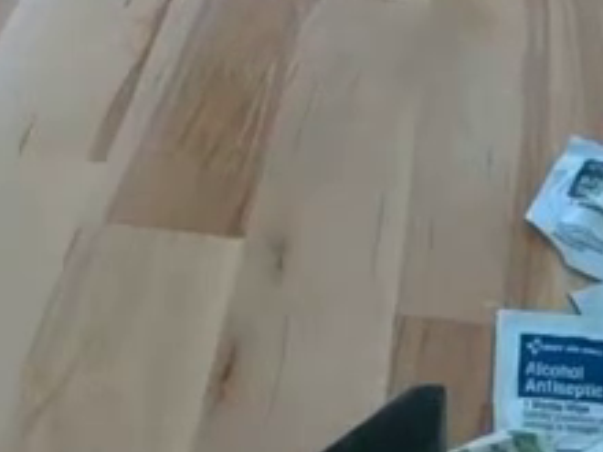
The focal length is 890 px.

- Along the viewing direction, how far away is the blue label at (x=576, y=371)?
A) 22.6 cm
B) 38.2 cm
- A)
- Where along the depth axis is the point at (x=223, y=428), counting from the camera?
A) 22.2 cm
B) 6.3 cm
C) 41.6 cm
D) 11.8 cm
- A)
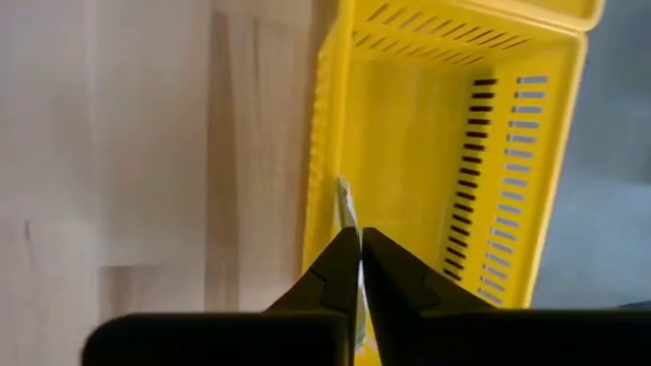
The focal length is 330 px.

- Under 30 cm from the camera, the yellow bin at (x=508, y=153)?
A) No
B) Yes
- B)
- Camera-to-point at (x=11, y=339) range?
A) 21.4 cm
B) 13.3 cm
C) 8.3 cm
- B)
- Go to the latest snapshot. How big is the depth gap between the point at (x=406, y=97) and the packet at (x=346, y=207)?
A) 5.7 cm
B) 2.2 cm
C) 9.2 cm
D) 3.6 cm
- A)
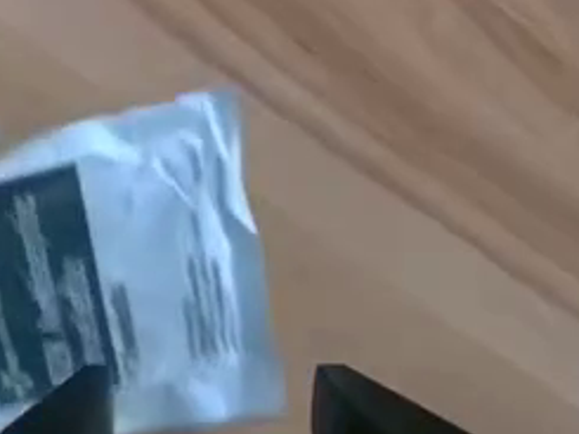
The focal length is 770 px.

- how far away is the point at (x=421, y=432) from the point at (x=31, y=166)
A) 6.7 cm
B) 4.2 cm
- A)
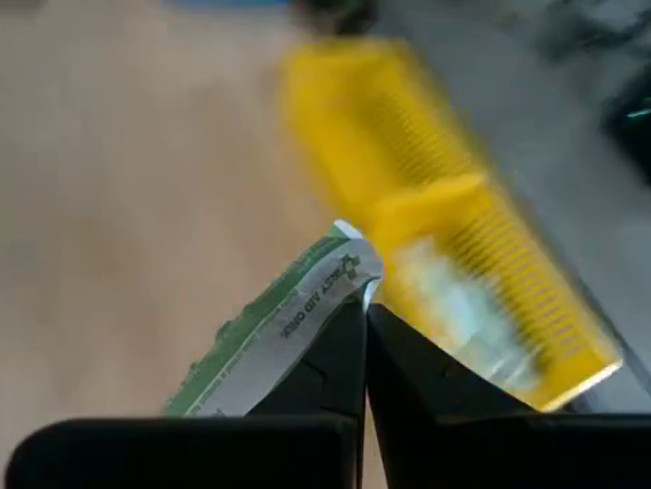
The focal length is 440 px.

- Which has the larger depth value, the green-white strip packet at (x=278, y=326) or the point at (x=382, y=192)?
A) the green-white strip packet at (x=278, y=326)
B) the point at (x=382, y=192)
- B)
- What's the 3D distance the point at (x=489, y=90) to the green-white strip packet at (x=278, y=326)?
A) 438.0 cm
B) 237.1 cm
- B)
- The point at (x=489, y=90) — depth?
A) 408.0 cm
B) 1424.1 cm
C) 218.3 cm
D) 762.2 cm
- C)
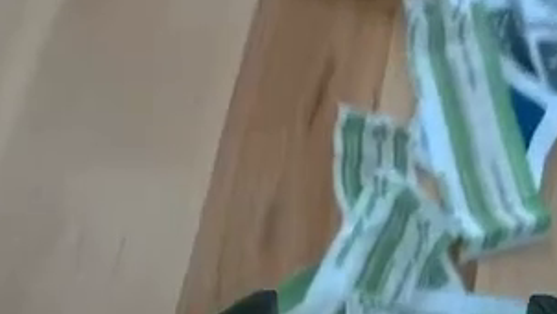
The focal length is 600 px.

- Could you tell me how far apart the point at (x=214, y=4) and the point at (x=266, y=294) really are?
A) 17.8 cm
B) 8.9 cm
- B)
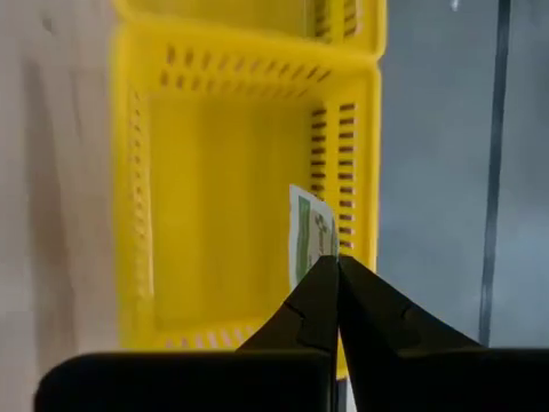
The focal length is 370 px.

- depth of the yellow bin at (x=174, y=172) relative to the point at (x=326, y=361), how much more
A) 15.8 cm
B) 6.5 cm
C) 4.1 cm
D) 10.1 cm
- A)
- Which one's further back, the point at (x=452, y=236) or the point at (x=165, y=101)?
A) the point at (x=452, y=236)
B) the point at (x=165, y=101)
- A)
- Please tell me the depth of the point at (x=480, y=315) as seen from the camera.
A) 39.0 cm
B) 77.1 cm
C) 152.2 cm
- C)
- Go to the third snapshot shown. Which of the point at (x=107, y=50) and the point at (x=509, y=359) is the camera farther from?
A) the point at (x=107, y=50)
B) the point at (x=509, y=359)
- B)
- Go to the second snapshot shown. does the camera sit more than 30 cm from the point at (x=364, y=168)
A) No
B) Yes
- A)
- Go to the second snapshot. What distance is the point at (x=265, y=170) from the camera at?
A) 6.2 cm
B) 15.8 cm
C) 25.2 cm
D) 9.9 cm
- B)
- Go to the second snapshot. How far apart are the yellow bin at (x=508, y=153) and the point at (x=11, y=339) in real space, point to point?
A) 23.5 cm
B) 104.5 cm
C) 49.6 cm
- A)
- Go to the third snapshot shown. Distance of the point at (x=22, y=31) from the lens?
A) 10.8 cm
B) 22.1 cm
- A)
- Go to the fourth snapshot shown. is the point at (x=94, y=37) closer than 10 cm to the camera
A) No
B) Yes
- A)
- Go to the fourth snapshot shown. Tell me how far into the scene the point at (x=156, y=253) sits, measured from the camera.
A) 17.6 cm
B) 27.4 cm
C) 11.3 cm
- B)
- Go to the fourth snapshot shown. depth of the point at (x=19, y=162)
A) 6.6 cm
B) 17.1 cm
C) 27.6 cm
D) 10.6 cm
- C)
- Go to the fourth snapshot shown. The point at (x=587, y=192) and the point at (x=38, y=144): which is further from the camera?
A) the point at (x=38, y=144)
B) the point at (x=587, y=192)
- B)
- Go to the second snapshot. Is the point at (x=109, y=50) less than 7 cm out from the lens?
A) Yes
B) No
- B)
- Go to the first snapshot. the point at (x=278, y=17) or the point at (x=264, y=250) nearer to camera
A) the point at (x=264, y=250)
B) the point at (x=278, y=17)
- A)
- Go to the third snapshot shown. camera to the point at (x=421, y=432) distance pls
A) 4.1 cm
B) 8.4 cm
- B)
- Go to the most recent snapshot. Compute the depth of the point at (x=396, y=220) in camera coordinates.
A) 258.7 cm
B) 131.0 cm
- B)
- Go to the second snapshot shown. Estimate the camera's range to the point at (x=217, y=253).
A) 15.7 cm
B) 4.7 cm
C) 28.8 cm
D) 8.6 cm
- A)
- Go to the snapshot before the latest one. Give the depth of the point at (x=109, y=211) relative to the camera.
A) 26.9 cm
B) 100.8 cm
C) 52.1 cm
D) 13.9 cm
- D)
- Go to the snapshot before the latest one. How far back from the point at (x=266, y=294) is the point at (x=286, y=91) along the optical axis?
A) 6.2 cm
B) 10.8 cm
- A)
